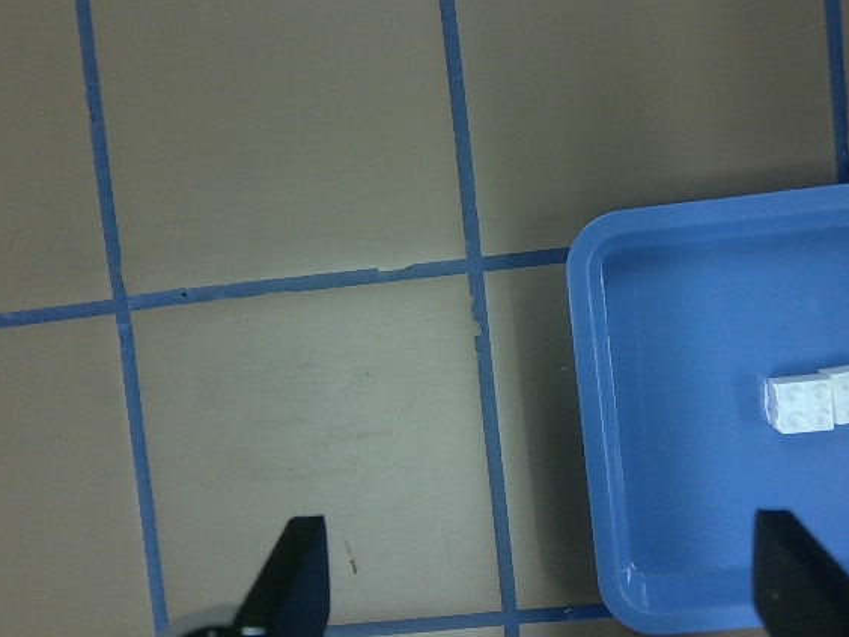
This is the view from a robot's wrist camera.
The approach depth from the fingertips to the blue tray at pixel (x=703, y=298) is about 30cm.
Compared with the fingertips, the blue tray at pixel (x=703, y=298) sits off to the side by 13cm to the right.
Viewed through the wrist-mounted camera, the blue tray at pixel (x=703, y=298) is displaced vertically from the gripper's boresight by 1cm up.
